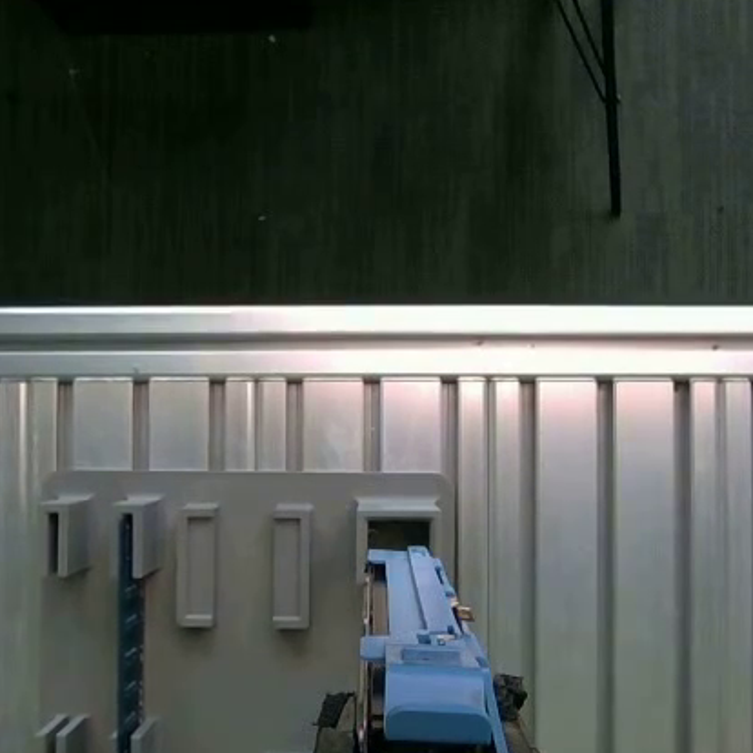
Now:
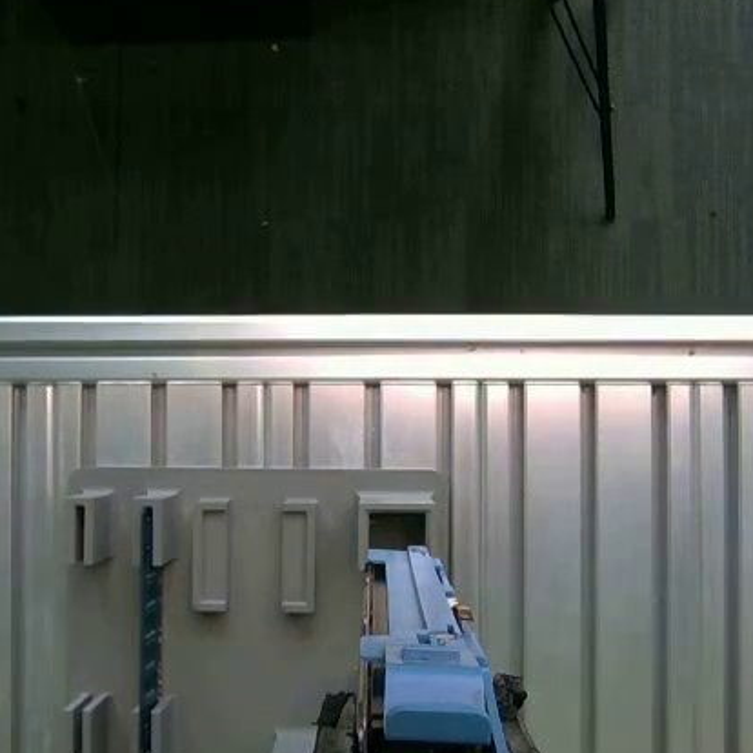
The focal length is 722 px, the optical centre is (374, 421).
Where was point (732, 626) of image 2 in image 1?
out of view
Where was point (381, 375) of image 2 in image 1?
[381, 371]
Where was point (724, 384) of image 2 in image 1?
[752, 381]
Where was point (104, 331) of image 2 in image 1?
[82, 324]
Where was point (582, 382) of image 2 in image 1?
[599, 379]
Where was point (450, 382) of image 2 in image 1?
[455, 379]
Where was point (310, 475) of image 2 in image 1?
[304, 479]
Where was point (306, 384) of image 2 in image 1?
[300, 381]
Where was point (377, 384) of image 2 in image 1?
[377, 381]
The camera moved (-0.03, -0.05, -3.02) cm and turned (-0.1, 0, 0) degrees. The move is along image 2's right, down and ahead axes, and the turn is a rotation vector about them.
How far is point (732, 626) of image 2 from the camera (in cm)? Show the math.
In image 1: out of view, so can't triangulate
Depth: about 39.4 cm
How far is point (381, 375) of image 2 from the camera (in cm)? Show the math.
In image 1: (381, 371)
Lens distortion: small
With the camera's turn undone = (381, 371) rotated by (0.1, 0, 0) degrees = (381, 370)
Disparity in y = 370 - 375 = -5 px, too small to triangulate
Depth: about 39.8 cm
